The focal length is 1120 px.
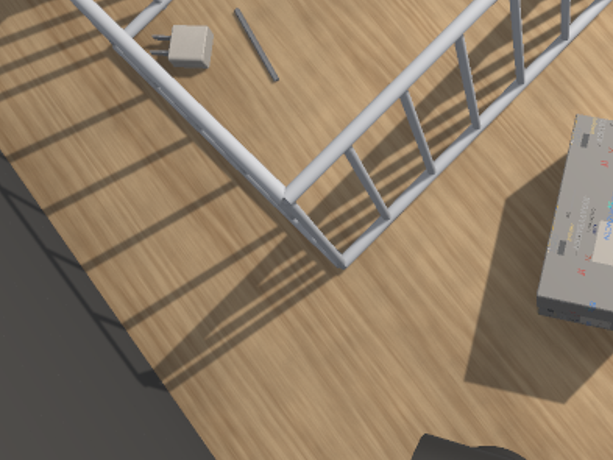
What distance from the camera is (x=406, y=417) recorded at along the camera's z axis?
0.785 meters

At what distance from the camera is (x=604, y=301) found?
2.301 feet

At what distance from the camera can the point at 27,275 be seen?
71.5cm

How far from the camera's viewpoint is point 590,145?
0.727m

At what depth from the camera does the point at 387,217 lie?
80.4 cm

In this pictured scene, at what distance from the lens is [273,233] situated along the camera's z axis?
838 mm

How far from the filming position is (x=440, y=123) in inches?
32.71

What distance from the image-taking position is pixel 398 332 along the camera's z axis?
80.0 centimetres
